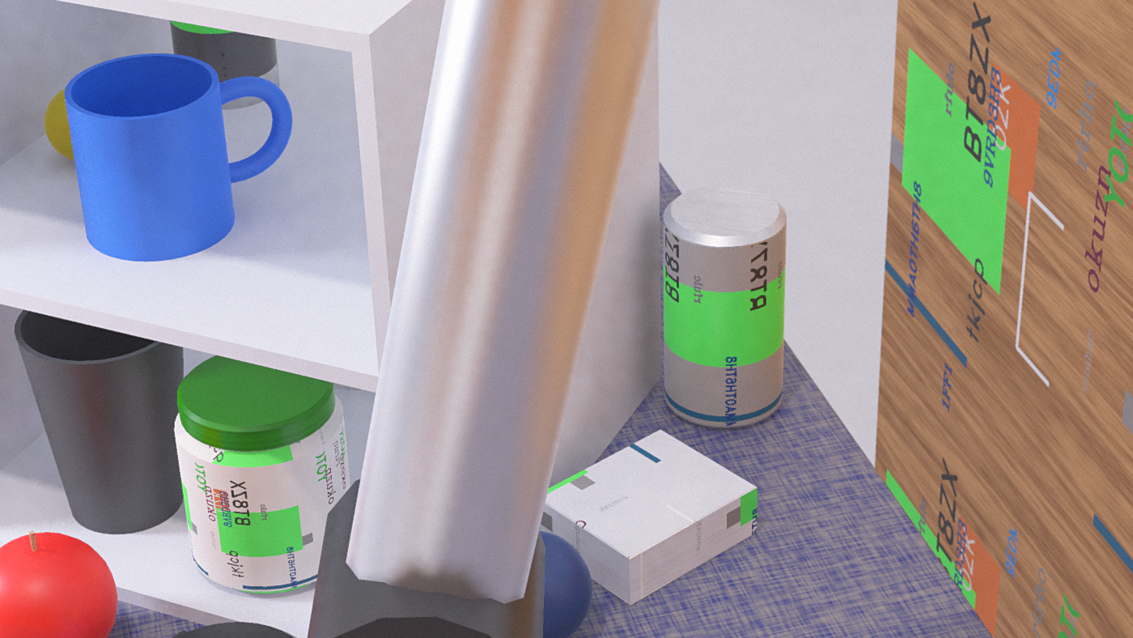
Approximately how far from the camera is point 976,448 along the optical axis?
159.1cm

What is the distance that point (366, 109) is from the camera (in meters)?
0.945

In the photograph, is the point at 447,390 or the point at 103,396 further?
the point at 103,396

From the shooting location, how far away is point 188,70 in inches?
44.36

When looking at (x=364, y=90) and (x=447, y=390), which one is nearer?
(x=447, y=390)

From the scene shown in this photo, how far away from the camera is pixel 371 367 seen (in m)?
1.022

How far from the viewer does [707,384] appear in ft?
4.141

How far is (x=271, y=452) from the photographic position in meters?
1.108

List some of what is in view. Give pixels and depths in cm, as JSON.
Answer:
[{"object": "jar", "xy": [259, 472], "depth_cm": 110.7}, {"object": "can", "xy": [723, 305], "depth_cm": 123.4}]

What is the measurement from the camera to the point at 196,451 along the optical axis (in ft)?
3.660

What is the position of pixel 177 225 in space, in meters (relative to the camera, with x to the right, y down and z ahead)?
(-0.184, -0.044, 1.101)

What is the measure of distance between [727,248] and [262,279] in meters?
0.260

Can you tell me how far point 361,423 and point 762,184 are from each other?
1.739 m

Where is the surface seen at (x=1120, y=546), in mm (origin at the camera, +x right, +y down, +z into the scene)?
(333, 137, 1398)

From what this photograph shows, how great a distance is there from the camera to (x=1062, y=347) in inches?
56.26

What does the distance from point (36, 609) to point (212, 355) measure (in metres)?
0.291

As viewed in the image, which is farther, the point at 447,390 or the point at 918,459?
the point at 918,459

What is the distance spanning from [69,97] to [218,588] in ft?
0.835
